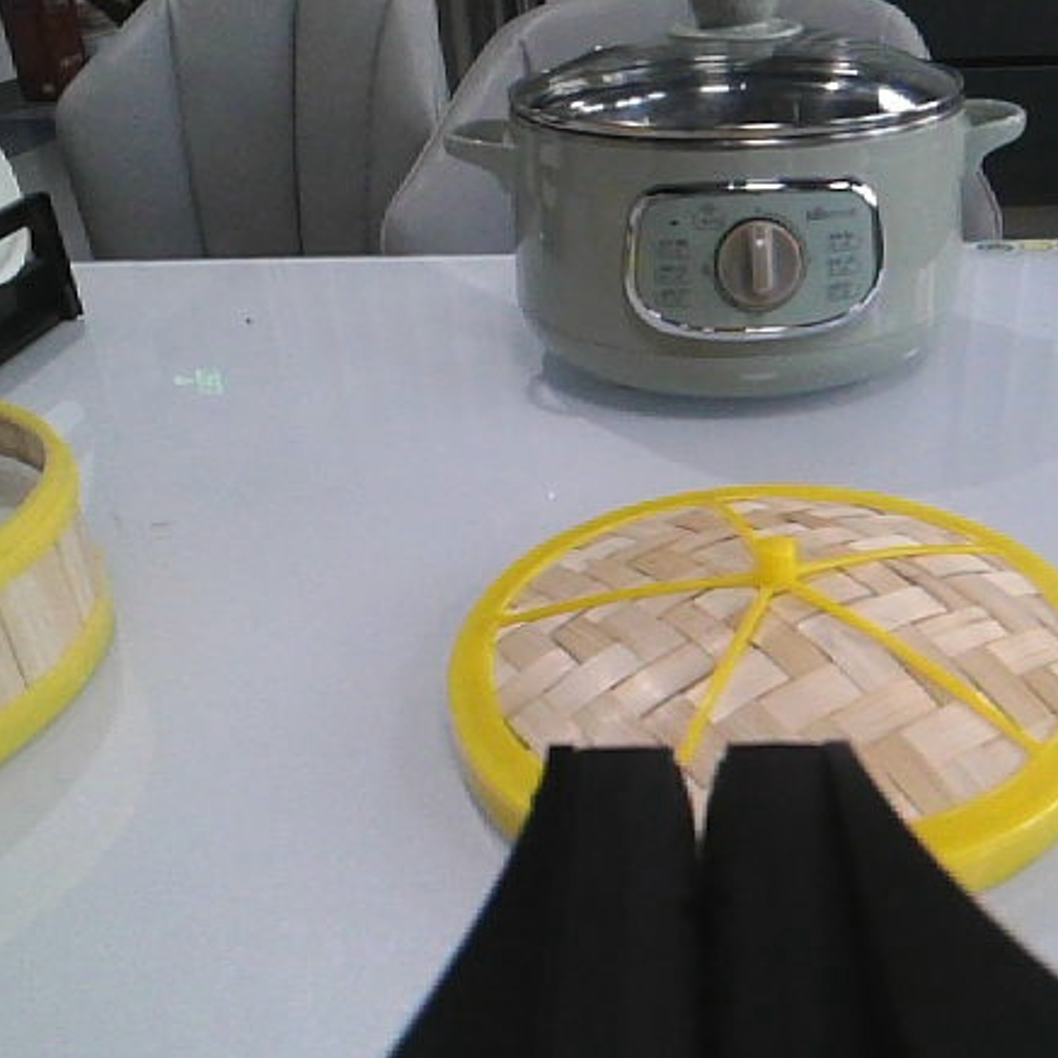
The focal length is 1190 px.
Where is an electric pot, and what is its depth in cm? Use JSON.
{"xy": [734, 190], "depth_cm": 53.7}
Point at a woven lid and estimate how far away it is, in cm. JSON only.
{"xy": [698, 623], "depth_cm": 37.9}
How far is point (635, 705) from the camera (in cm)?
35.5
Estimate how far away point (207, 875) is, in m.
0.343
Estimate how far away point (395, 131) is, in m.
1.362
